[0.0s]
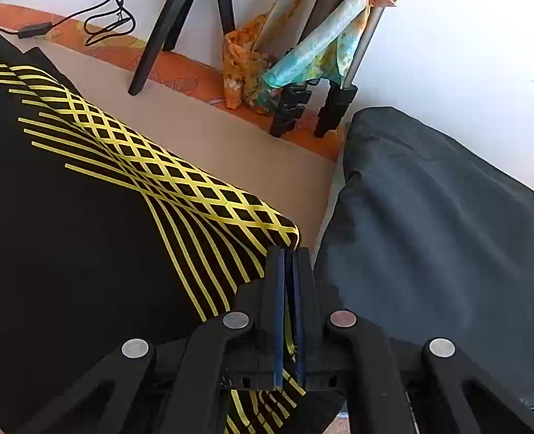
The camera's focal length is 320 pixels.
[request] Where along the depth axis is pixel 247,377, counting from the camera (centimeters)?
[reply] 7.0cm
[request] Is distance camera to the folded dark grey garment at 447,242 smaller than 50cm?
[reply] Yes
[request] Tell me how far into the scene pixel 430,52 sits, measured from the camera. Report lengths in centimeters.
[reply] 28.0cm
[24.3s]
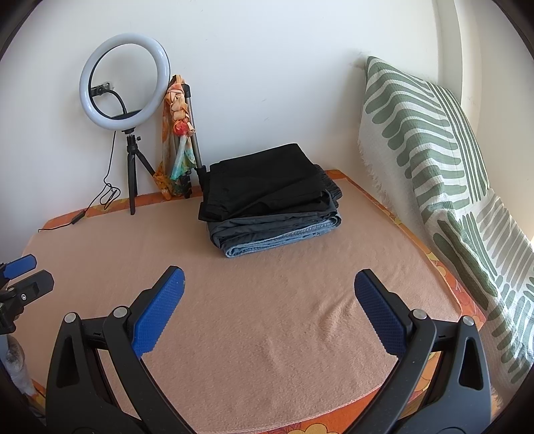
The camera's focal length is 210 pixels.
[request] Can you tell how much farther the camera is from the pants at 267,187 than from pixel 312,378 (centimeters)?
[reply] 21.8cm
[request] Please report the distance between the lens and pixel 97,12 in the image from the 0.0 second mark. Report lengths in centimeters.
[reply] 36.7cm
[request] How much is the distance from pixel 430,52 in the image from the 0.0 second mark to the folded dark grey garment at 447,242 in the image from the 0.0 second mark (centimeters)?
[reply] 21.1cm
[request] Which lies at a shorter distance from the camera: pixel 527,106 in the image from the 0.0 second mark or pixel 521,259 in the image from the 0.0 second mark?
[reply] Pixel 521,259 in the image from the 0.0 second mark
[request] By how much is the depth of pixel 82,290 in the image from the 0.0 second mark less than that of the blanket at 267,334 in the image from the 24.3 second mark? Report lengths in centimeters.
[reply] 5.6cm
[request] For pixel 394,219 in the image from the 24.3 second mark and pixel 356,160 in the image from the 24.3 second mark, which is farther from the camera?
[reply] Pixel 356,160 in the image from the 24.3 second mark
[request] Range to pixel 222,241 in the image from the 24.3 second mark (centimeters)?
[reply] 34.0cm
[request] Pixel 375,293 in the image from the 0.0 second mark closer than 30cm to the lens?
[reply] Yes
